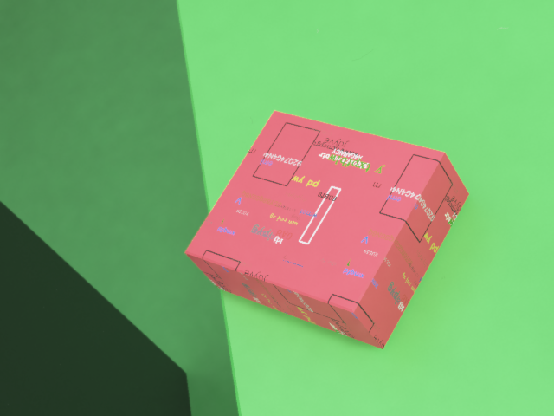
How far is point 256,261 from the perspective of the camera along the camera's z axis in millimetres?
541

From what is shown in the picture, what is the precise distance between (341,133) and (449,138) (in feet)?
0.170

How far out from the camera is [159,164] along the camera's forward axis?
1.727m

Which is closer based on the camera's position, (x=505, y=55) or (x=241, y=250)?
(x=241, y=250)

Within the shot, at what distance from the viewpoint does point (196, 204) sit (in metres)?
1.655

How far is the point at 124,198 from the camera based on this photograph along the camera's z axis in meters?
1.720

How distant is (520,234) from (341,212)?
0.245ft

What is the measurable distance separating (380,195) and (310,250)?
3.7 cm

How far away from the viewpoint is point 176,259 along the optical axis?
5.309 feet

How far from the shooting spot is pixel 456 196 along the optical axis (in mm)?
545

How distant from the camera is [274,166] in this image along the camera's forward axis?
0.566 meters

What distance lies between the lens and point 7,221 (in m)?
1.234

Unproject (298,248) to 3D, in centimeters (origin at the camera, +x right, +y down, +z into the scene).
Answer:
(0.9, 1.7, 53.5)

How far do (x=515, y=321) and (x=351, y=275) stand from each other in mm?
68

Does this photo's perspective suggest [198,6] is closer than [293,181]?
No

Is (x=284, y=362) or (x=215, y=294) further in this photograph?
(x=215, y=294)

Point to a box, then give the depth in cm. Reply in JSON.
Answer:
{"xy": [330, 225], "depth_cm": 53.4}

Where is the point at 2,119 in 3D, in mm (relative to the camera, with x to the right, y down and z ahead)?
(-414, -134, 1932)
